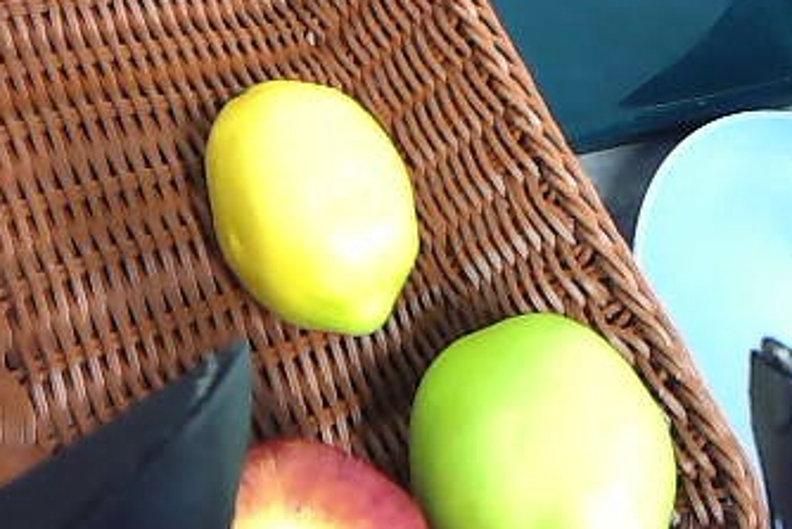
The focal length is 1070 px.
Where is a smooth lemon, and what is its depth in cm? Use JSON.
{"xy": [314, 202], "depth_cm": 29.0}
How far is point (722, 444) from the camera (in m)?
0.305
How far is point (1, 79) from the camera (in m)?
0.322
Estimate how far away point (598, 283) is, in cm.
32.7
